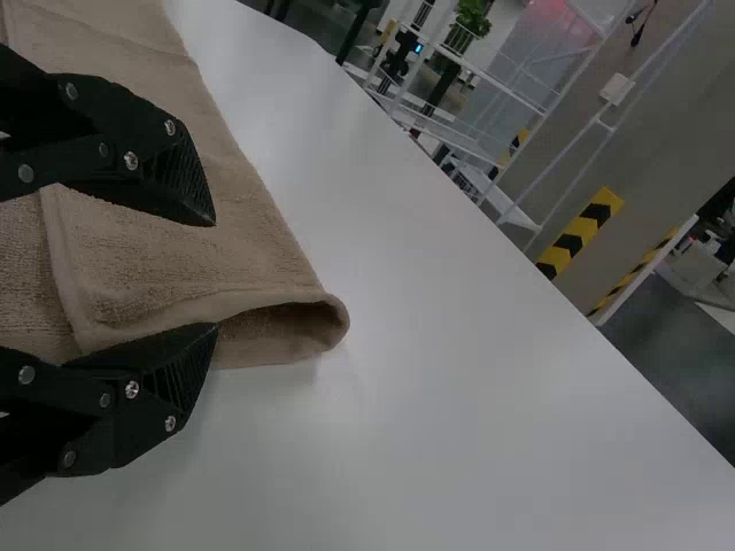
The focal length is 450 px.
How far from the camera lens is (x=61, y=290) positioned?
196 mm

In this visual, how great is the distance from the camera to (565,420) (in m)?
0.34

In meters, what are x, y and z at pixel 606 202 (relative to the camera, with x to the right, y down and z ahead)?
(1.090, -0.328, 2.096)

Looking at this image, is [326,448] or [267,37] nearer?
[326,448]

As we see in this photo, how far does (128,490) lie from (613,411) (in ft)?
1.23

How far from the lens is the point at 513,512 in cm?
24.3

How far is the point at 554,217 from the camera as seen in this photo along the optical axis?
2.27m

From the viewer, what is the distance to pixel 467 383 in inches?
12.31

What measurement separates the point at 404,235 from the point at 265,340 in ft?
0.78

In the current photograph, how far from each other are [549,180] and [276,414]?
235.3 centimetres

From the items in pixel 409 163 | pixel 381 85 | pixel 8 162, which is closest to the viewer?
pixel 8 162

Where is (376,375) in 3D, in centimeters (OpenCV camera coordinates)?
(0.2, 6.2, 27.1)

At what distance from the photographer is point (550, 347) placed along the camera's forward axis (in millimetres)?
420

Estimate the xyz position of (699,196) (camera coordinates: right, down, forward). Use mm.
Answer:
(1724, -402, 2361)

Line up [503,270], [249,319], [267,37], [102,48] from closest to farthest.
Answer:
[249,319] < [102,48] < [503,270] < [267,37]

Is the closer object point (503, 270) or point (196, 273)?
point (196, 273)

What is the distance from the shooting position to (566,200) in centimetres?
222.6

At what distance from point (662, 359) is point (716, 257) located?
13.146 ft

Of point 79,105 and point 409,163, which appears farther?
point 409,163

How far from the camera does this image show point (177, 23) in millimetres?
627

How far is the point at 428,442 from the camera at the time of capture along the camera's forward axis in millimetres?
251

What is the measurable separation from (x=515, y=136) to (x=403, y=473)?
259.0 centimetres

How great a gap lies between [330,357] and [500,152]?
97.14 inches
